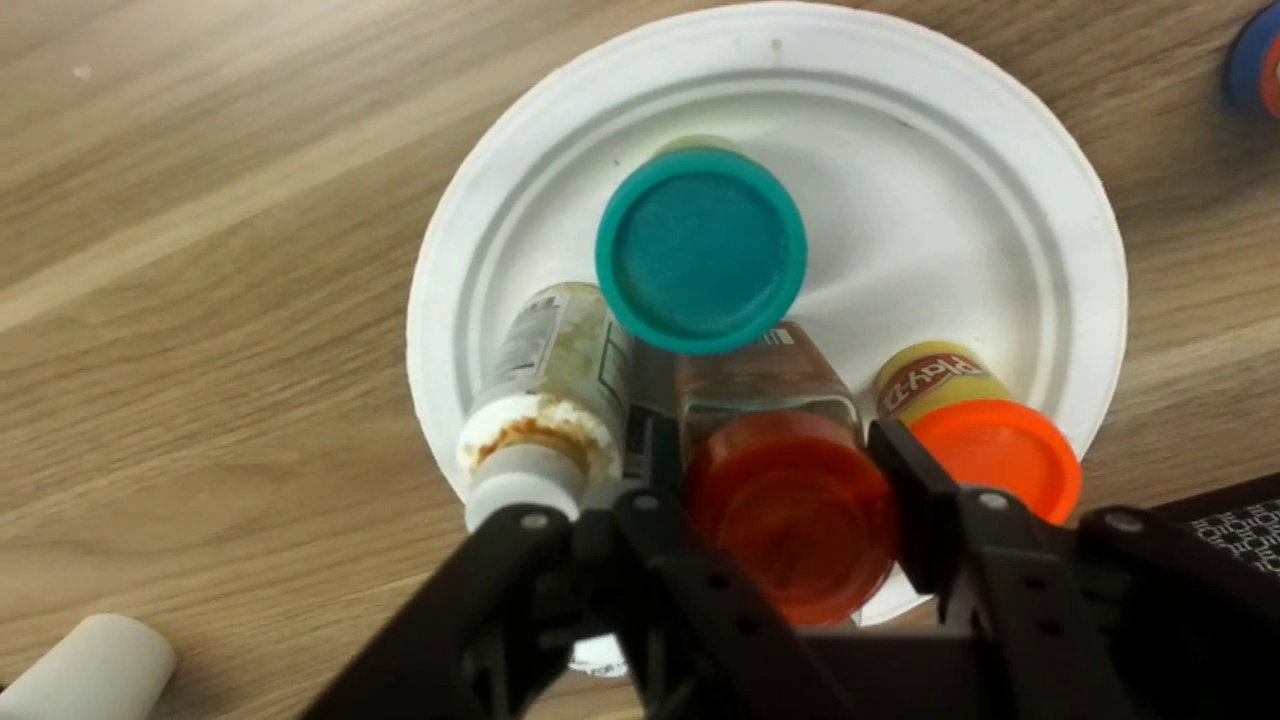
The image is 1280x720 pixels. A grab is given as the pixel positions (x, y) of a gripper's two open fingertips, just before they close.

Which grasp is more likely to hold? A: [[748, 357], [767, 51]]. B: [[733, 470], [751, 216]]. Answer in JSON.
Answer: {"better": "A", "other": "finger_hits_object"}

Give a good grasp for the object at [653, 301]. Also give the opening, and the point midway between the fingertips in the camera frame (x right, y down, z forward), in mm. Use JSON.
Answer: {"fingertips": [[557, 214], [842, 230]], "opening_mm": 78, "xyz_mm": [15, -39, 201]}

